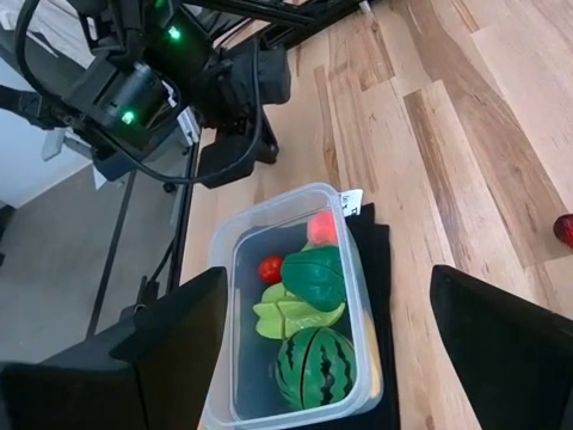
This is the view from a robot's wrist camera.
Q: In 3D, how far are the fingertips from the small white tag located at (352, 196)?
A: 289 millimeters
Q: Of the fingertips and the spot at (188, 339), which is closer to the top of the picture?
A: the fingertips
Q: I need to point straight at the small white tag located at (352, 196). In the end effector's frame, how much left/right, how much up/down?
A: right: 43 millimeters and down: 64 millimeters
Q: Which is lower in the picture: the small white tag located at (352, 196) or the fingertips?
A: the fingertips
